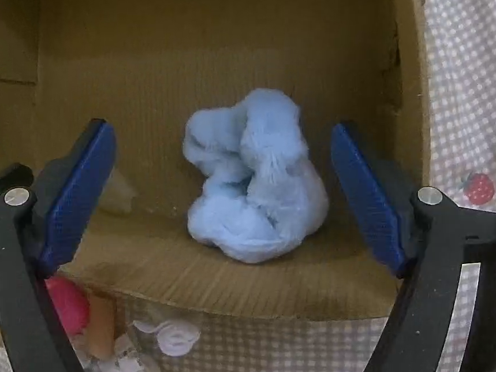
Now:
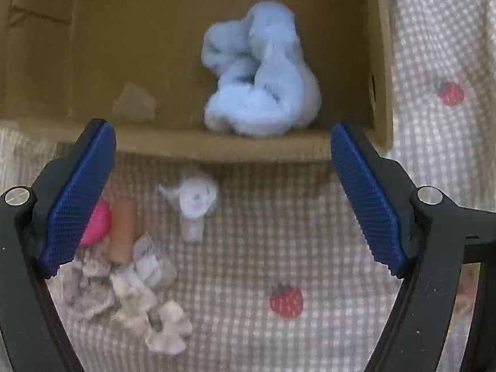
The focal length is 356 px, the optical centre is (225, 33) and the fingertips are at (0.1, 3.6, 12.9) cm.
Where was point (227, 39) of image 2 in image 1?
[214, 134]
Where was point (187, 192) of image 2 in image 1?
[165, 332]
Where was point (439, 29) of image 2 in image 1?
[470, 108]
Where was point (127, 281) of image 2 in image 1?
out of view
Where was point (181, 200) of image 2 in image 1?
[159, 338]
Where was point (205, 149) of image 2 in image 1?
[186, 286]
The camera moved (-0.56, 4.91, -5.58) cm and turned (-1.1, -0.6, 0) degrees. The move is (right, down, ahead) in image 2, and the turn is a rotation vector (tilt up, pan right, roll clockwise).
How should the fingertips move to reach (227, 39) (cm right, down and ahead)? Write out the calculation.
Same point in image 1: (214, 134)
Lens distortion: small
Without the rotation = (214, 134) rotated by (1.1, 0.6, 0) degrees = (218, 127)
Disparity in y = 127 - 39 = 88 px
Pixels from centre = 127 - 33 = 94 px
Depth = (focal length * move down - pixels from centre * move ahead) / disparity = (356 * 4.91 - 94 * (-5.58)) / 88 = (1747.96 - (-524.52)) / 88 = 2272.48 / 88 = 25.8 cm
Right of the camera = (x - centre x) * depth / focal length = (227 - 225) * 25.8 / 356 = 0.1 cm
Down from the camera = (y - centre y) * depth / focal length = (39 - 33) * 25.8 / 356 = 0.4 cm
From the fingertips = (right, down, depth) - fingertips = (0.1, 0.4, 25.8) - (0.1, 3.6, 12.9) = (0.0, -3.2, 12.9) cm
Would the fingertips close on that exact spot? no
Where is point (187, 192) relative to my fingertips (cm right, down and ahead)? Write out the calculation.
Same point in image 1: (165, 332)
Lens distortion: too large to triangulate
Estimated depth ~ 17.7 cm
Right of the camera ~ -2.1 cm
Down from the camera ~ 8.6 cm
From the fingertips = (right, down, depth) - fingertips = (-2.1, 8.6, 17.7) - (0.1, 3.6, 12.9) = (-2.2, 5.0, 4.8) cm
Would the fingertips close on that exact spot? no
